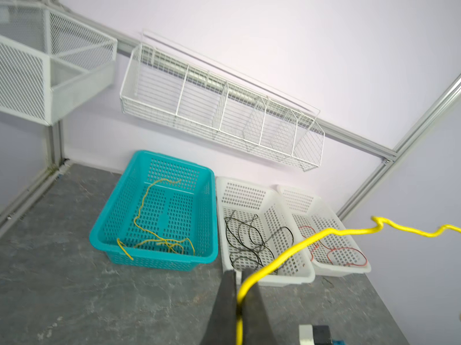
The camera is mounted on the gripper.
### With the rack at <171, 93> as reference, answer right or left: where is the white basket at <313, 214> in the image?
right

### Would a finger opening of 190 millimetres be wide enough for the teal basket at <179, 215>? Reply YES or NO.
NO

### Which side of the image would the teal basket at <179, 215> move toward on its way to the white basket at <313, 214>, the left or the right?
right

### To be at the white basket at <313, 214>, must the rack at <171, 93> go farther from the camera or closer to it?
farther

